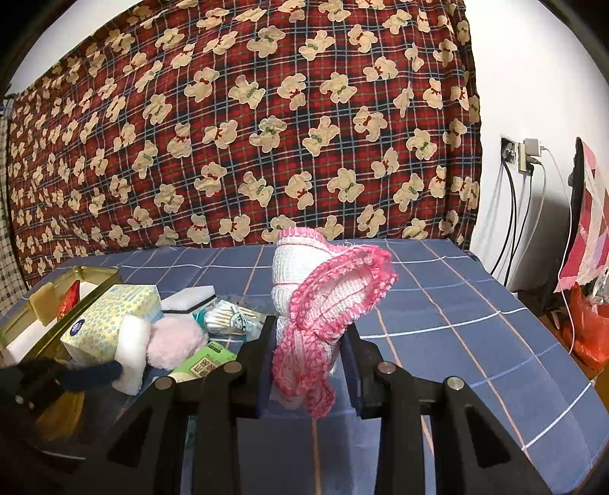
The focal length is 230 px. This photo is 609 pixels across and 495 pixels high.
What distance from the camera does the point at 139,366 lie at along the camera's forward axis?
0.164m

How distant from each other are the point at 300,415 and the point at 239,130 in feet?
1.534

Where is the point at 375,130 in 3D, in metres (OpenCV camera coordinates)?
(0.137, -0.268, 0.405)

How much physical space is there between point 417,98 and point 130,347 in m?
0.636

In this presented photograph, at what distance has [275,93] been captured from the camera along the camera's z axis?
366mm

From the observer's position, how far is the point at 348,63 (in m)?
0.345

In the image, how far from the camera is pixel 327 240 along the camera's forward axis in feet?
1.708

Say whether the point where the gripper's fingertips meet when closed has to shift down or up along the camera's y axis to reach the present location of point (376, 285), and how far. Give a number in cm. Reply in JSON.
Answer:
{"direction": "up", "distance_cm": 2.6}

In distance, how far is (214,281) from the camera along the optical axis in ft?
1.196

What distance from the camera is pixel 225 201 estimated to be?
1.523 ft

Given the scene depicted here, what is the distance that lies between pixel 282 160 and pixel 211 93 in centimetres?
21.3

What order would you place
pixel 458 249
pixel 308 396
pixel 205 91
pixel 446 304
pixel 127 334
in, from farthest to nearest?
pixel 458 249, pixel 205 91, pixel 446 304, pixel 127 334, pixel 308 396

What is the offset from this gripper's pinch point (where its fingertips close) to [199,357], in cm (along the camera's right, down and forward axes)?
(-10.0, 5.0, 5.6)

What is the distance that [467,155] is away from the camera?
0.395 m

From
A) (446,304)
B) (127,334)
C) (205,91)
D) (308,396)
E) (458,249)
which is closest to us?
(308,396)

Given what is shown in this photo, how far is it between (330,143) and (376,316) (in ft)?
1.118

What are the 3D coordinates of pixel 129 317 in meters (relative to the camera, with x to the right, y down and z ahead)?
(-0.177, 0.055, 0.179)

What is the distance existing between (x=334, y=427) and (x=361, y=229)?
1.384 ft

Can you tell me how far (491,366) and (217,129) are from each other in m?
0.575

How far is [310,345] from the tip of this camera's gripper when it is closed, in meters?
0.028

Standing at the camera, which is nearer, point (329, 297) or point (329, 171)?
point (329, 297)

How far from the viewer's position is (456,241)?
0.492m

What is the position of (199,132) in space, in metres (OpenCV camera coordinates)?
(-0.217, -0.261, 0.382)

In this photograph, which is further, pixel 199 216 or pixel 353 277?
pixel 199 216

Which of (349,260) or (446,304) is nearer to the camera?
(349,260)

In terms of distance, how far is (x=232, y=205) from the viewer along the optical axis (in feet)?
1.552

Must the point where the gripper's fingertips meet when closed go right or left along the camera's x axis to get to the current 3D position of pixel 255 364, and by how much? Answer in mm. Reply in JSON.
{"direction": "left", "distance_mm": 20}
